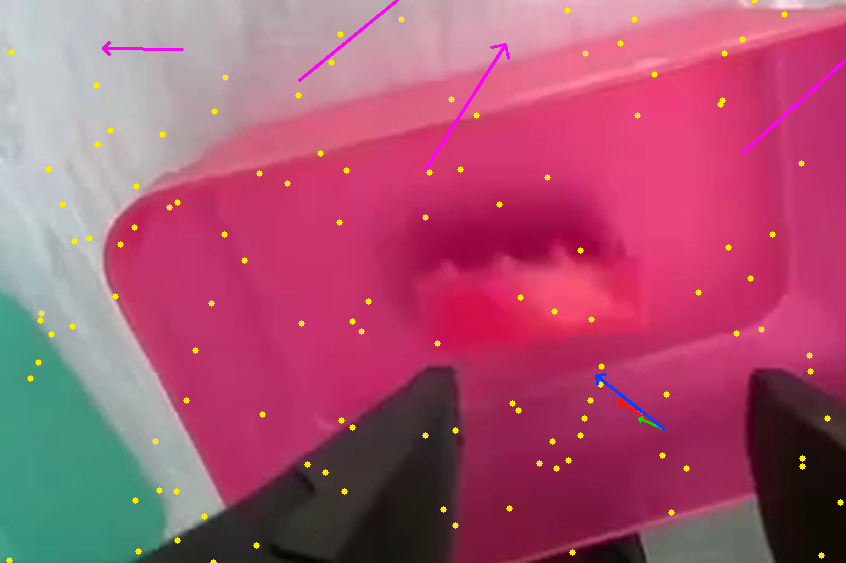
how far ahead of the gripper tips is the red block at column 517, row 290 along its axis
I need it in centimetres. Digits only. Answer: 11.3
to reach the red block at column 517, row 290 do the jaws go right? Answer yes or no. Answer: no
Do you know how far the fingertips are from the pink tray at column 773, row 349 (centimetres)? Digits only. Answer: 18.2
